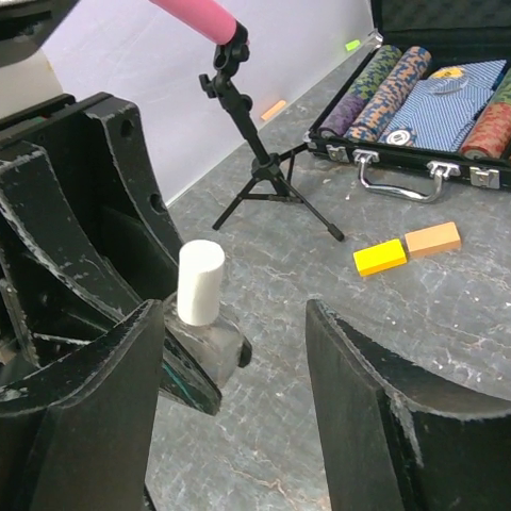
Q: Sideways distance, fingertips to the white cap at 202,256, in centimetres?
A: To be in line with the white cap at 202,256, the fingertips should slide 1.1 centimetres left.
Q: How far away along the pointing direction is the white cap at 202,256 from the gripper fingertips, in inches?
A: Along the tool axis, the white cap at 202,256 sits beyond the tool tip by 0.8 inches.
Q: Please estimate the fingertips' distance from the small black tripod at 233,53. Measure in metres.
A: From the end effector fingertips to the small black tripod at 233,53 it is 0.387 metres.
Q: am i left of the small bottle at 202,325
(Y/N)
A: N
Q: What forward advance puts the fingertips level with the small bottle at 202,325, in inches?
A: The fingertips would draw even with the small bottle at 202,325 after a forward move of 0.3 inches.
